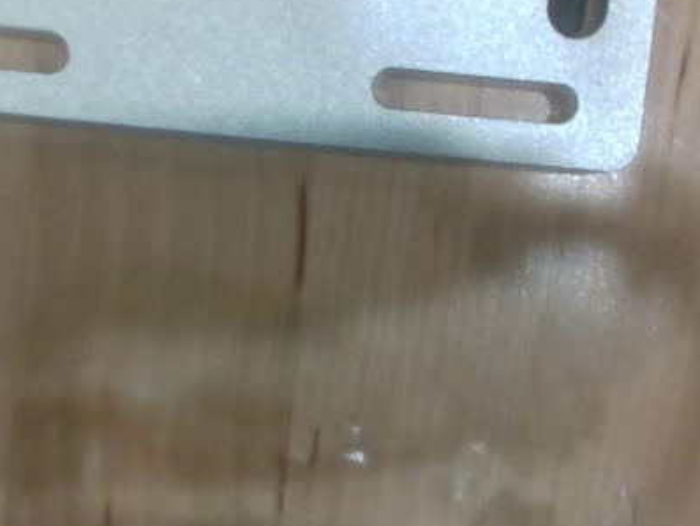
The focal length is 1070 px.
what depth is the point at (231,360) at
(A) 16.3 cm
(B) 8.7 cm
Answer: (A) 16.3 cm
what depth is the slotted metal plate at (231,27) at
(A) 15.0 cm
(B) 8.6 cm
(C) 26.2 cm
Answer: (A) 15.0 cm
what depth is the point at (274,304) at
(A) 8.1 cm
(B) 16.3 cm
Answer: (B) 16.3 cm
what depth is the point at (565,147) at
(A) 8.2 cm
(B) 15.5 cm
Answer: (B) 15.5 cm
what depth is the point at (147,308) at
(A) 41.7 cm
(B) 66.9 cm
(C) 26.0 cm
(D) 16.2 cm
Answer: (D) 16.2 cm
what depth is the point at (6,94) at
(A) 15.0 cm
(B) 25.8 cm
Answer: (A) 15.0 cm
